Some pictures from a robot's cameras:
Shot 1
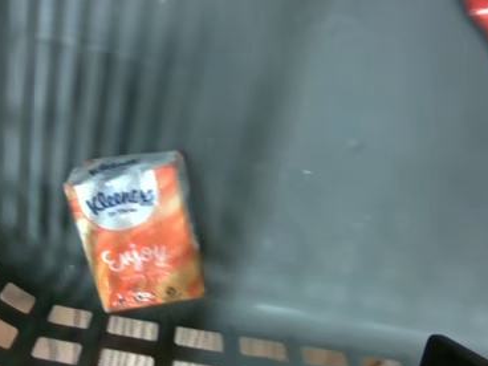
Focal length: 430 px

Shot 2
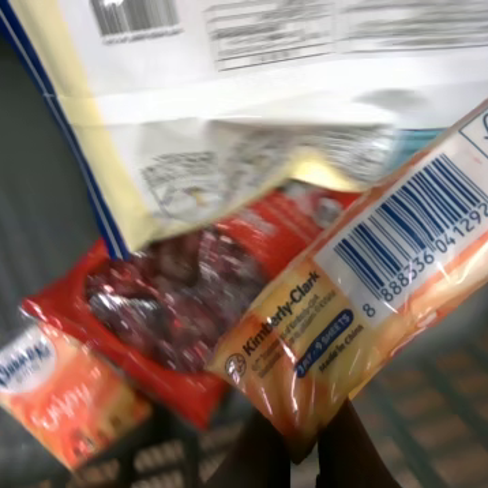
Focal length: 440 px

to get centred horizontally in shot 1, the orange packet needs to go right.
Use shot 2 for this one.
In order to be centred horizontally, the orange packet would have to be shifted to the right.
